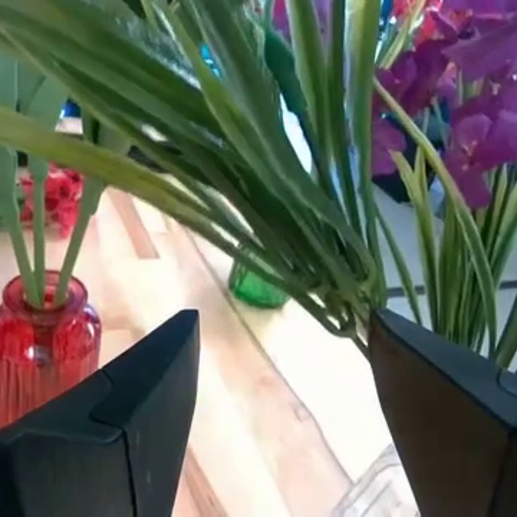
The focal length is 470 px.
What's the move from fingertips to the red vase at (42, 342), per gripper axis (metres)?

left: 0.104, down: 0.053 and forward: 0.083

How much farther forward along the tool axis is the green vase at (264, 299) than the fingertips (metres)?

0.312

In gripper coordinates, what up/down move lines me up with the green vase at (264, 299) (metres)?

down: 0.144

